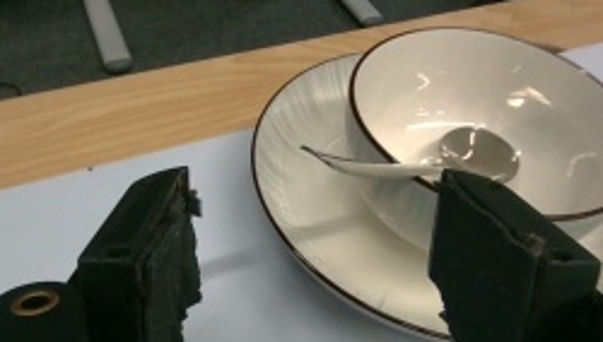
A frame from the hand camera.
- the surface at (227, 225) distance from the surface at (95, 179): 0.074 metres.
- Euclidean the surface at (73, 295)–the surface at (165, 150): 0.217 metres.
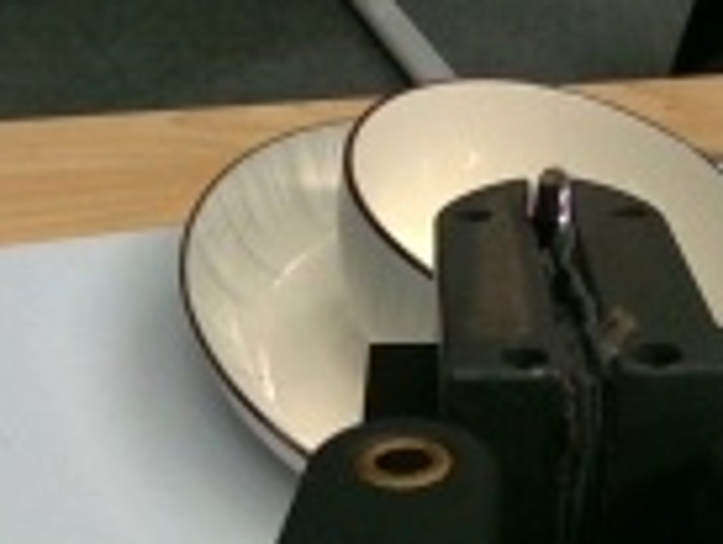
- the surface at (2, 446) distance from the surface at (155, 314): 0.064 metres.
- Euclidean the surface at (282, 187)–the surface at (160, 340): 0.064 metres.
